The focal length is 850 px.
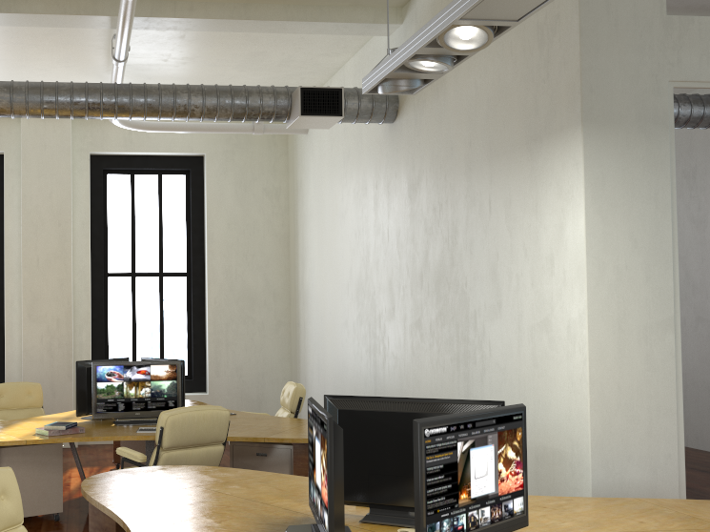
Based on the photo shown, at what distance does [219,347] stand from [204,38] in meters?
4.60

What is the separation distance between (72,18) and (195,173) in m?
4.69

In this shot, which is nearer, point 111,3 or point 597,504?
point 597,504

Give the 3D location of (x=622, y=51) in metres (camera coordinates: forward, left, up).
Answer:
(5.42, -1.51, 1.24)

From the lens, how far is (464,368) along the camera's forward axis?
6704 mm

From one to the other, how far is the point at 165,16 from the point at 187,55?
156cm

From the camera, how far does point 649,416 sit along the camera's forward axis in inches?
210

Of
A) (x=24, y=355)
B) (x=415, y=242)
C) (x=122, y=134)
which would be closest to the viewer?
(x=415, y=242)

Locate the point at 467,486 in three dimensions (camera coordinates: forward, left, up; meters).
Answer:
(3.31, -0.41, -0.83)

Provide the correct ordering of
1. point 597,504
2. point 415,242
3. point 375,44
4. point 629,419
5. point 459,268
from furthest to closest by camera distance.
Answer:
point 375,44 > point 415,242 > point 459,268 > point 629,419 > point 597,504

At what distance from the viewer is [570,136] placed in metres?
5.42

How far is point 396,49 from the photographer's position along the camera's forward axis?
432cm

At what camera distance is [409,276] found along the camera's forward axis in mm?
7744

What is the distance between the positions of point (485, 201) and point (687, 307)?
6.27 meters

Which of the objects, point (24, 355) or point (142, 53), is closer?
point (142, 53)

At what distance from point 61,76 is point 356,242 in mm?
3811

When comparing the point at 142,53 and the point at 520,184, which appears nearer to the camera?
the point at 520,184

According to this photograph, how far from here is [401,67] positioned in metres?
4.44

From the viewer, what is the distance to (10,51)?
825 cm

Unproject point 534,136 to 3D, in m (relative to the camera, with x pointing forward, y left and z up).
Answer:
(5.80, -1.11, 0.82)

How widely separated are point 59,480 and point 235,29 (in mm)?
4284

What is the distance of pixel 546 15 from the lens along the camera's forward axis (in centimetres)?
568

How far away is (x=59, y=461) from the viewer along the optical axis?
21.7ft
